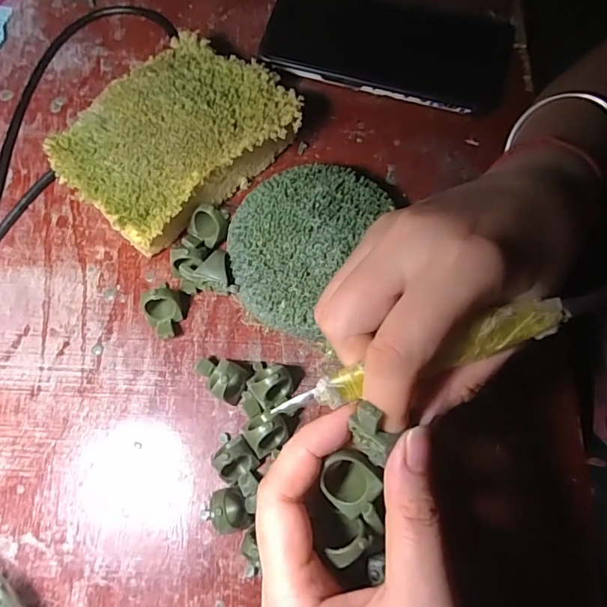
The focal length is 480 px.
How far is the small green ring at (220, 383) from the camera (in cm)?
26.4
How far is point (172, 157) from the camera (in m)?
0.276
